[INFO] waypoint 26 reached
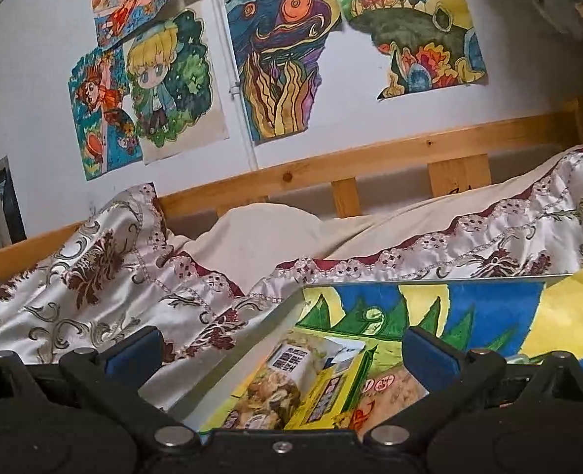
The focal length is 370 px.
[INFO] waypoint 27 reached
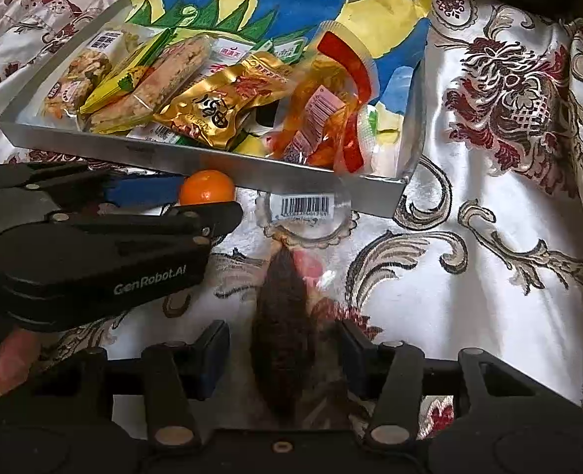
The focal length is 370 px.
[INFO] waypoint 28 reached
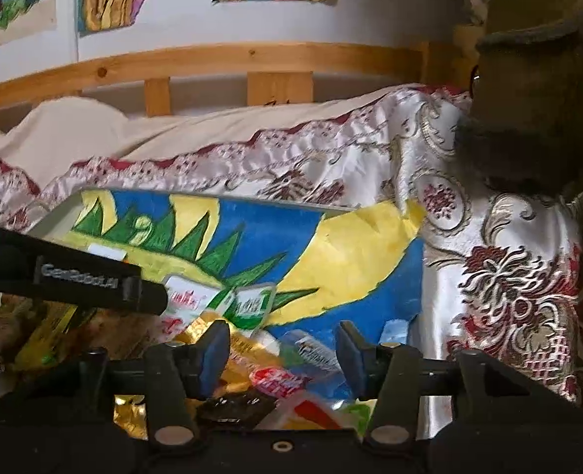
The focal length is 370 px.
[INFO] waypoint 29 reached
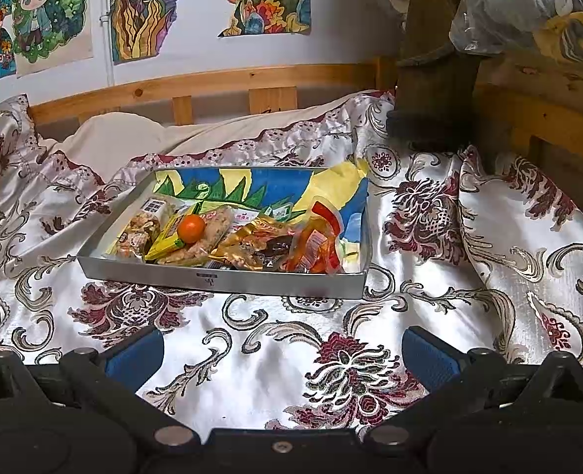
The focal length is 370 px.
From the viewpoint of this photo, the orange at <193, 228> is 41cm away.
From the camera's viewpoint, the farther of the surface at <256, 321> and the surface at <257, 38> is the surface at <257, 38>.
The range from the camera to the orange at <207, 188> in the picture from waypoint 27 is 21cm.
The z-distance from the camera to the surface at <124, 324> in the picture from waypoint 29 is 37cm.
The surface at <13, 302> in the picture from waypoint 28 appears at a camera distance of 22cm.
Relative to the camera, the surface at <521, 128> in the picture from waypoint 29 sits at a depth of 45cm.
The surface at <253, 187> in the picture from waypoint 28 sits 45cm from the camera.
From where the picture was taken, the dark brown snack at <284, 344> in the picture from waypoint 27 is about 16cm away.
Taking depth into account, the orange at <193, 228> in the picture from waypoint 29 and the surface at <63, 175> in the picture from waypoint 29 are 46cm apart.
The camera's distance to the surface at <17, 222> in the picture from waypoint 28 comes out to 39cm.
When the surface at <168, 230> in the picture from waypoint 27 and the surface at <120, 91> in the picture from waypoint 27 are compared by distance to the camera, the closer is the surface at <168, 230> in the picture from waypoint 27.
